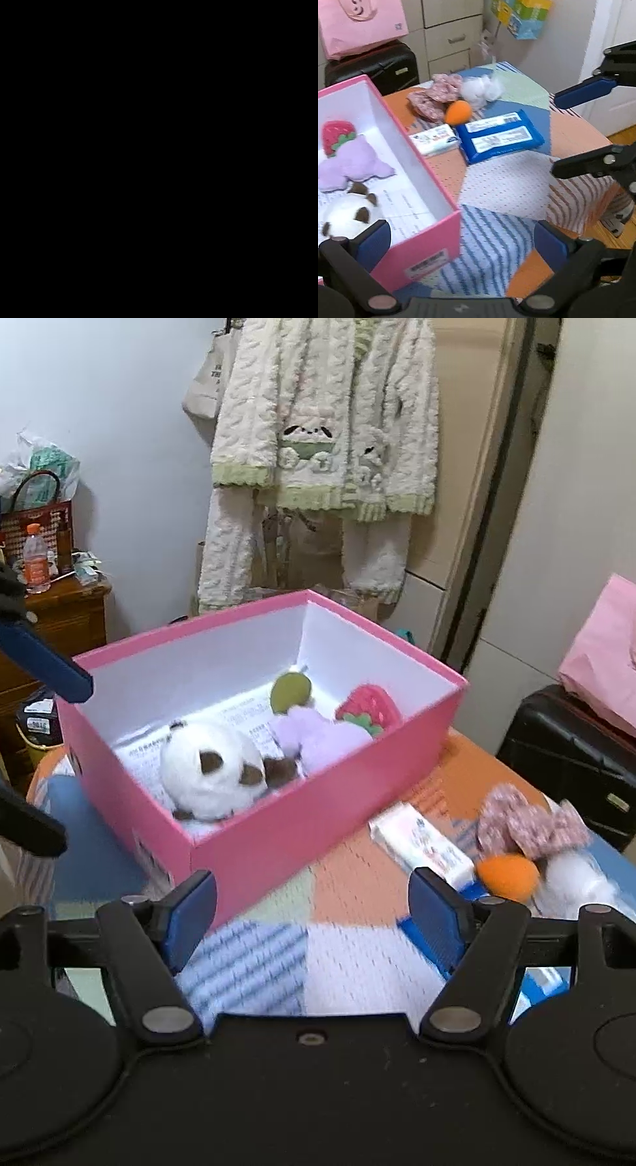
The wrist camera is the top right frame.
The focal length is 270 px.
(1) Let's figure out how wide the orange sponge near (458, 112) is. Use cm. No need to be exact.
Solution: 5 centimeters
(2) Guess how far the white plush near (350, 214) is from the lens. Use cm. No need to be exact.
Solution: 27 centimeters
